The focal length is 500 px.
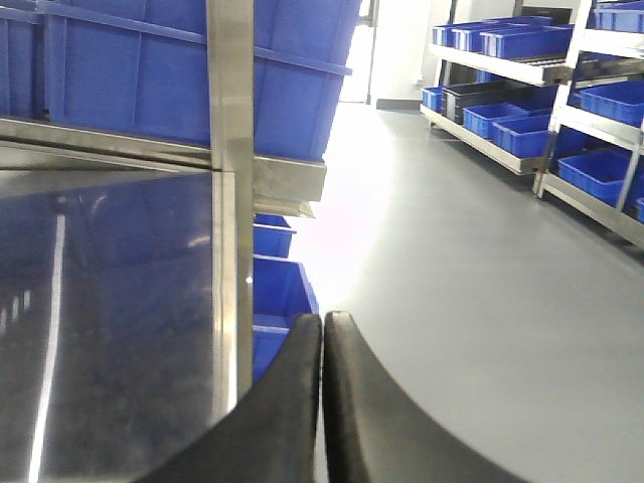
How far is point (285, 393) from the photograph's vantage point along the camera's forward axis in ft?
0.265

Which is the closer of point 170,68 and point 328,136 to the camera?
point 170,68

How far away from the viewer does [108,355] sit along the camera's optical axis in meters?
0.361

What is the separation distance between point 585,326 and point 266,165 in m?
1.540

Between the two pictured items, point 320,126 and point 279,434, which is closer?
point 279,434

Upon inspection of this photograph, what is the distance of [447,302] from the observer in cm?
194.5

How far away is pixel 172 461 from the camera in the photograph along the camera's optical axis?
0.061 metres

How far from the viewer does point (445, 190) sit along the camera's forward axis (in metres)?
3.163

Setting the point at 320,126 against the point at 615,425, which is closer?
the point at 320,126

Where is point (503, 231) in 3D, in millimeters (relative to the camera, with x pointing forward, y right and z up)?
(2610, 939, -42)

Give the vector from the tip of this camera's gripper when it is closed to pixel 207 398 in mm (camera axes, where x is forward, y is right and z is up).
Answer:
(209, -76, -85)

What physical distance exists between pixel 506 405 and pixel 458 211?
1530mm

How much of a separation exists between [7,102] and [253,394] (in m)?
0.867

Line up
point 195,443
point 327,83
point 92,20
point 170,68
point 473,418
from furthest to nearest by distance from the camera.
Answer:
1. point 473,418
2. point 327,83
3. point 170,68
4. point 92,20
5. point 195,443

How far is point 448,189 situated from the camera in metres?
3.167

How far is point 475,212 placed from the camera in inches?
111.69

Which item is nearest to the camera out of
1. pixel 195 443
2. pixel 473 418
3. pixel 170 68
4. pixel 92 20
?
pixel 195 443

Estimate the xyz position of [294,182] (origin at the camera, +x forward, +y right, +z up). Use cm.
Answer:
(85.2, -4.9, 7.1)

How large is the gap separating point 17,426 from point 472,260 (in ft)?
7.152

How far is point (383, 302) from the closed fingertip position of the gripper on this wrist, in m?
1.835

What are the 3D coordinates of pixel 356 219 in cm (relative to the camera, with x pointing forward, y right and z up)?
(265.0, 17.9, 2.2)

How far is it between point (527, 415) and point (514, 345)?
1.080ft

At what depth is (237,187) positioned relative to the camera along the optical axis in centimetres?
78.6

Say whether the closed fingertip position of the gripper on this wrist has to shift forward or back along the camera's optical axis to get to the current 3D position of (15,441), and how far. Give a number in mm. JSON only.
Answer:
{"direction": "forward", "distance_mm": 166}

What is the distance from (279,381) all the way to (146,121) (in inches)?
31.17

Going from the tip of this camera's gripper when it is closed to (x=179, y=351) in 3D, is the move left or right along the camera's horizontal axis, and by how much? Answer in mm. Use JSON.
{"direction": "left", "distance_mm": 106}

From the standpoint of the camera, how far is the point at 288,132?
854 millimetres
